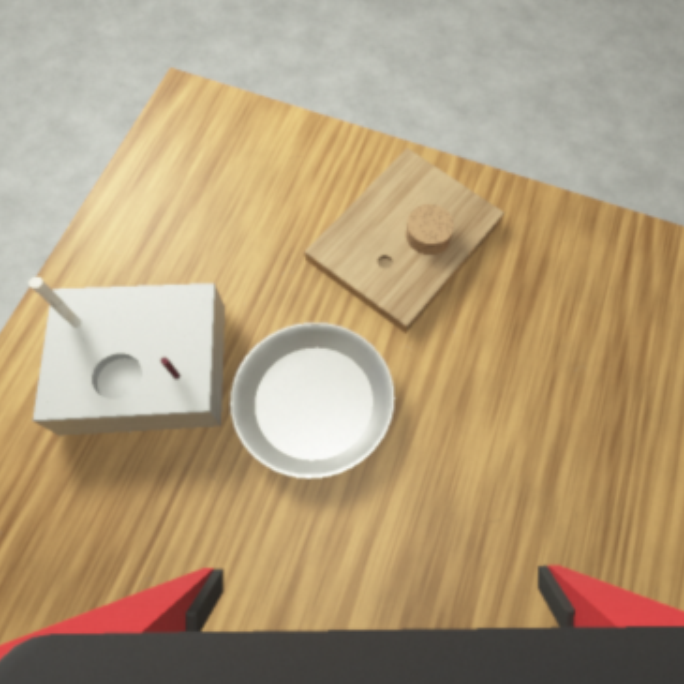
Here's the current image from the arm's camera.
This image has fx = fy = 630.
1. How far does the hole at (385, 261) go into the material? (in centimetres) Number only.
0.5
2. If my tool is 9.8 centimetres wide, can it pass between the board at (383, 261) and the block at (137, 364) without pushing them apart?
no
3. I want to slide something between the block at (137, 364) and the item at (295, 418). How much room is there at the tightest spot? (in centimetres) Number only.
0.9
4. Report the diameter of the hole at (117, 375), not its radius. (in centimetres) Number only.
2.8
